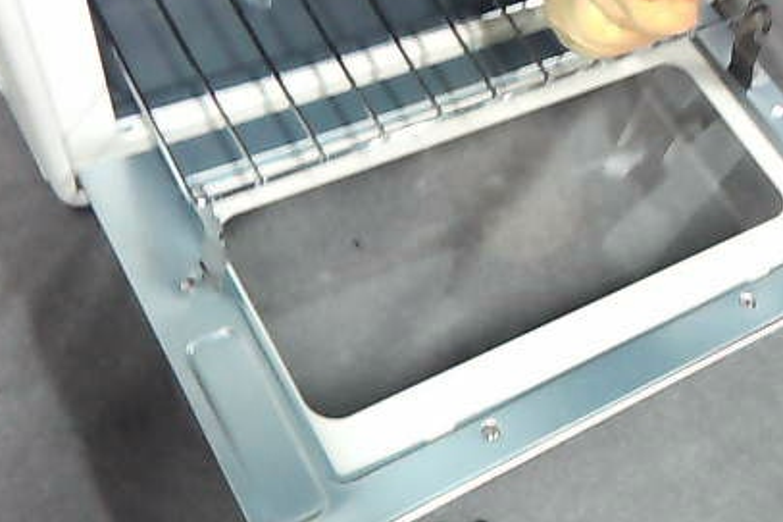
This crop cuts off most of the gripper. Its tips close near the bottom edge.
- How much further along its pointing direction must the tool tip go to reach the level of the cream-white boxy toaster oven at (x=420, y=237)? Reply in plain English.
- The cream-white boxy toaster oven at (x=420, y=237) lies ahead of the gripper tips, along the gripper axis, by 251 millimeters.
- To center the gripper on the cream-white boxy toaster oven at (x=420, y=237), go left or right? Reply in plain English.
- For alignment with the cream-white boxy toaster oven at (x=420, y=237), the direction of travel is left.
